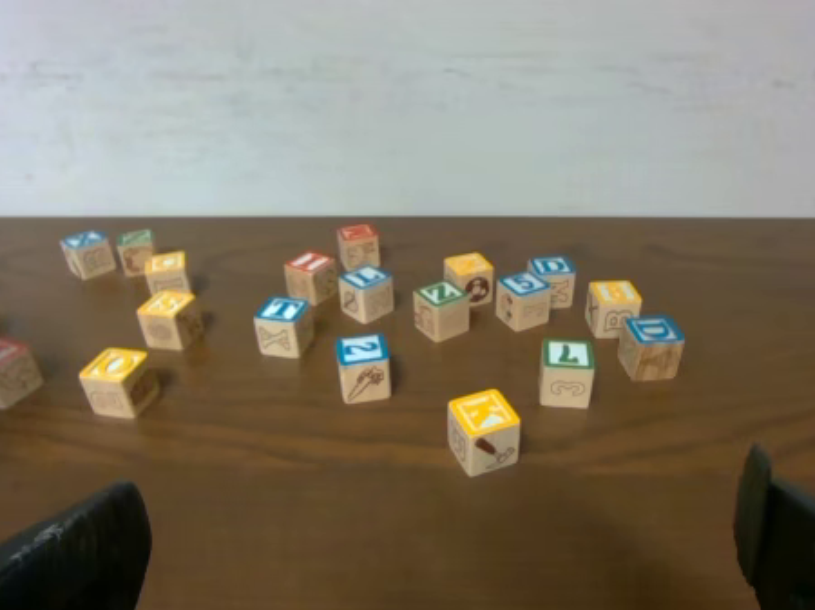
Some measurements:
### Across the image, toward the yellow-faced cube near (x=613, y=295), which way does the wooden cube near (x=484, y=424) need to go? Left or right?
Right.

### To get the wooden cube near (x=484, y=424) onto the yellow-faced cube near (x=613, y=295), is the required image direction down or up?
Up.

